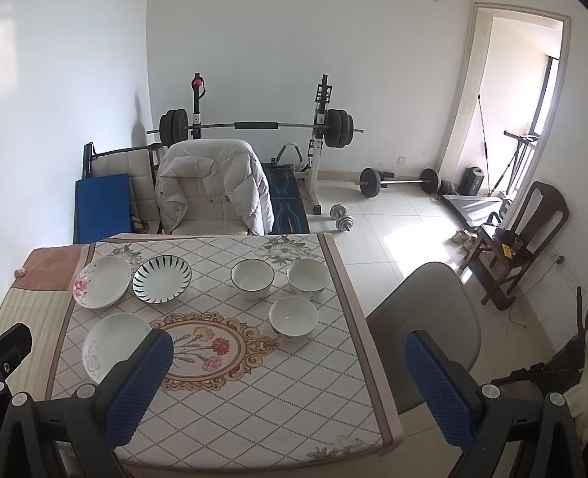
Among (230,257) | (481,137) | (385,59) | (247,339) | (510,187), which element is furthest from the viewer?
(510,187)

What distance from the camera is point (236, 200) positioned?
1346mm

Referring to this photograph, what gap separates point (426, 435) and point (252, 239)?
1257 mm

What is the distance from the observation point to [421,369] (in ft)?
0.318

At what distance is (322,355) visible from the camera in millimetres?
614

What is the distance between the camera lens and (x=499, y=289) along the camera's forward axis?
1.758 meters

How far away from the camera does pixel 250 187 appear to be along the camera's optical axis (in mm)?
1326

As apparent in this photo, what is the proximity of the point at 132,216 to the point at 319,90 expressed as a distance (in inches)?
64.41

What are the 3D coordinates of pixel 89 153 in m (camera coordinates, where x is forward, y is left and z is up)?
(1.137, 1.095, 0.474)

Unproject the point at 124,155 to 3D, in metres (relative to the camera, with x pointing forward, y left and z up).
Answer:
(1.209, 0.883, 0.450)

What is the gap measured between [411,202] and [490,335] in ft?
5.184

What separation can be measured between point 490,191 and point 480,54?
6.118 ft

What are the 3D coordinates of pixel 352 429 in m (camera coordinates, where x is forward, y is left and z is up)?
(0.473, -0.126, -0.399)

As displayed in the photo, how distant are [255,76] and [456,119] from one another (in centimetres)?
208.2

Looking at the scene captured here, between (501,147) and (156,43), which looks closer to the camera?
(156,43)

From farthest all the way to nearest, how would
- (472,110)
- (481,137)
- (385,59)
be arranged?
(481,137), (472,110), (385,59)

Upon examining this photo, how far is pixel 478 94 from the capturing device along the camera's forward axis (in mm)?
2181

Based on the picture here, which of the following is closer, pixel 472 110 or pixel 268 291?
pixel 268 291

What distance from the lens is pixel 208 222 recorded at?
142.9cm

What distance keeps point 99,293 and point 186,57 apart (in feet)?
6.860

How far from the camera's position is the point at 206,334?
626mm

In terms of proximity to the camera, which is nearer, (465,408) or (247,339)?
(465,408)

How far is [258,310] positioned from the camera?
2.292 ft
